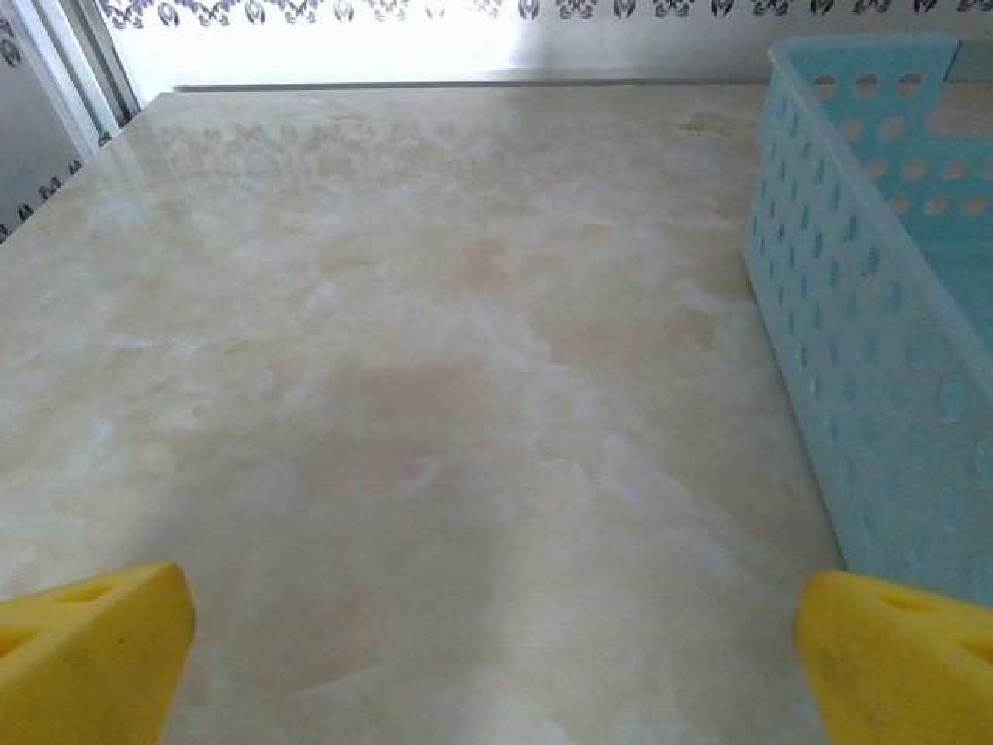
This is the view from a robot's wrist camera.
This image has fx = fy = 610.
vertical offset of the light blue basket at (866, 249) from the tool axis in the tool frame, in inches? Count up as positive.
1.4

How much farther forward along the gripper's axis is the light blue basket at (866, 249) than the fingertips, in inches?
2.9

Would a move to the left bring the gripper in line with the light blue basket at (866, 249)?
no

